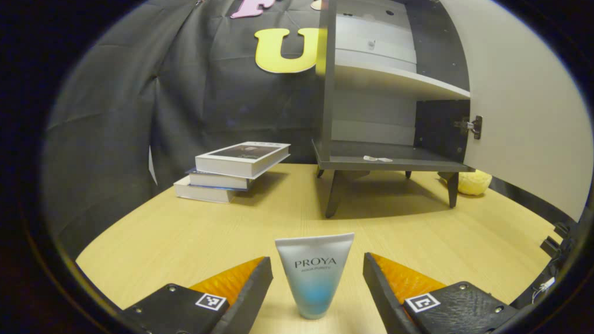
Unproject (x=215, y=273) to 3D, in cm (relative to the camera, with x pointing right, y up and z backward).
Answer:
(-12.7, -17.5, -21.5)

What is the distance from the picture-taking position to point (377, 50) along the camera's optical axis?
1.695ft

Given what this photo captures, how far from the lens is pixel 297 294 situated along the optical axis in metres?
0.127

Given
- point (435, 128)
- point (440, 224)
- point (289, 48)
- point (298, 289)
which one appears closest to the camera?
point (298, 289)

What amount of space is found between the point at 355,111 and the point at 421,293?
0.597 meters

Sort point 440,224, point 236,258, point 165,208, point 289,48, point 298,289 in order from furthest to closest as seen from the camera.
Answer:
point 289,48
point 165,208
point 440,224
point 236,258
point 298,289

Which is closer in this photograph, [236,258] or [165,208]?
[236,258]

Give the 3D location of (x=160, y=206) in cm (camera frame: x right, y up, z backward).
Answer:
(-36.9, -11.4, -38.7)

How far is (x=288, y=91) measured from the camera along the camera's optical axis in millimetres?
743

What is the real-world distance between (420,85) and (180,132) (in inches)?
37.01

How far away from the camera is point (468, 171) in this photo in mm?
312

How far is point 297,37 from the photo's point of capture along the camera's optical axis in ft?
2.277

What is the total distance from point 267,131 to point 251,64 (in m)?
0.372

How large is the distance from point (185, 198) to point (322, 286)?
0.469 m

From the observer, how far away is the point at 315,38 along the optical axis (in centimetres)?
68.4

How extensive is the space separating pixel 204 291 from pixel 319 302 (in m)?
0.106

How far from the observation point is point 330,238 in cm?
11.3

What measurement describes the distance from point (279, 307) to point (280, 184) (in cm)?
42.8

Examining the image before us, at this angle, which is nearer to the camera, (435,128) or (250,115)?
(435,128)

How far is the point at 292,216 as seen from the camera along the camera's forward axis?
0.393 metres

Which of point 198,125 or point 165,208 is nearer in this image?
point 165,208

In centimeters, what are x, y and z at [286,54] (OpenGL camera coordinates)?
(-6.4, 58.4, -71.2)

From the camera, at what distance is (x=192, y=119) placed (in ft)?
2.472
